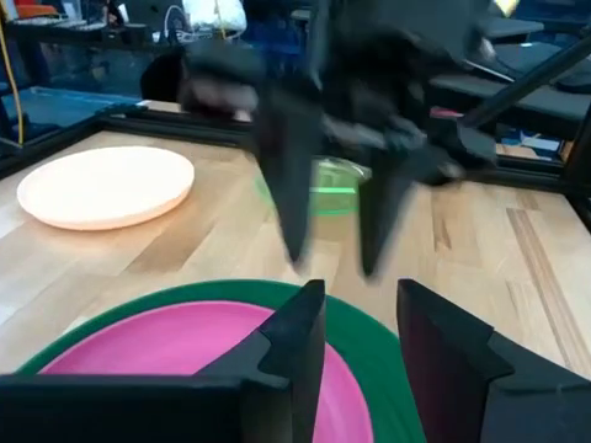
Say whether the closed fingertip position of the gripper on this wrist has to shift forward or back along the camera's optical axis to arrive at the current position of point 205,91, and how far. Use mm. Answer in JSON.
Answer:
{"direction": "forward", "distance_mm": 68}

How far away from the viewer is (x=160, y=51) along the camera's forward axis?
1.876m

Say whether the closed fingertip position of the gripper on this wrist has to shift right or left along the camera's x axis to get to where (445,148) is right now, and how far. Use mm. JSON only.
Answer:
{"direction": "right", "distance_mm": 66}

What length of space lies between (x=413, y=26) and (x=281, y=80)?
0.064 metres

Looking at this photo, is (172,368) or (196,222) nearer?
(172,368)

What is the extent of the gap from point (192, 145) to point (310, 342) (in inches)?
23.59

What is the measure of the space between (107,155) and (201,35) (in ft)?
5.880

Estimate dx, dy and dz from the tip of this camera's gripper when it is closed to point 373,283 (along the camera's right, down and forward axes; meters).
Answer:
(0.055, 0.037, 0.258)

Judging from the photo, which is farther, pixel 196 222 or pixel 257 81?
pixel 196 222

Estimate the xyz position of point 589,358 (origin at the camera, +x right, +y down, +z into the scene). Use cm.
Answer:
(23.2, 10.9, 29.6)

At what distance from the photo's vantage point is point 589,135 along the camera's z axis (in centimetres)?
49.1

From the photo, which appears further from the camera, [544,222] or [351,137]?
[544,222]

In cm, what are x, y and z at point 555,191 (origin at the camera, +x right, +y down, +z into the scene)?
(36.6, -4.3, 53.4)

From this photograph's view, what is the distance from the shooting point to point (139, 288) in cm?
35.6

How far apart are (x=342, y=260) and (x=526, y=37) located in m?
0.980

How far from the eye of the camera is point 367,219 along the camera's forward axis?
227 millimetres

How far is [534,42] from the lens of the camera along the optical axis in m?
0.992

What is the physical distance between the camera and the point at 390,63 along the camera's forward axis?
19.0 centimetres

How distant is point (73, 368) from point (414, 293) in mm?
225

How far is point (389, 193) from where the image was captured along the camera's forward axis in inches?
8.33

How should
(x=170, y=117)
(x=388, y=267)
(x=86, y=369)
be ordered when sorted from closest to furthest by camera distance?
(x=86, y=369)
(x=388, y=267)
(x=170, y=117)

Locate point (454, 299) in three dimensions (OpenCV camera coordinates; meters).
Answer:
(0.144, 0.071, 0.350)

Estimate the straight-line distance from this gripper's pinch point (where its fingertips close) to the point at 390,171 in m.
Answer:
0.120

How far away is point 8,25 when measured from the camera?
194.0 centimetres

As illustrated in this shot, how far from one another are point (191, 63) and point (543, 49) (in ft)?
3.460

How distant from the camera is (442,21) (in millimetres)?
161

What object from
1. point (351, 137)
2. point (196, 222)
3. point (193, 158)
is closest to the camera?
point (351, 137)
